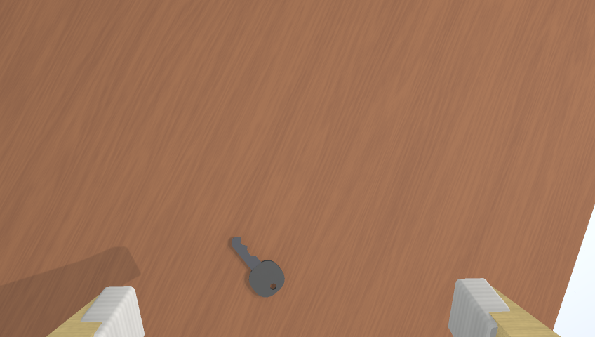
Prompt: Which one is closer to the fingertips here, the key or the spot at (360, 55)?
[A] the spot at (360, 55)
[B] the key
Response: [B]

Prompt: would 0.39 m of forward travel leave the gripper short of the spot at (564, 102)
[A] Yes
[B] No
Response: [B]

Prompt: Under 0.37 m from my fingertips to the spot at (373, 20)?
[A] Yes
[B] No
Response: [A]

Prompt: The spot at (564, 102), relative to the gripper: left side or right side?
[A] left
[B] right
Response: [B]

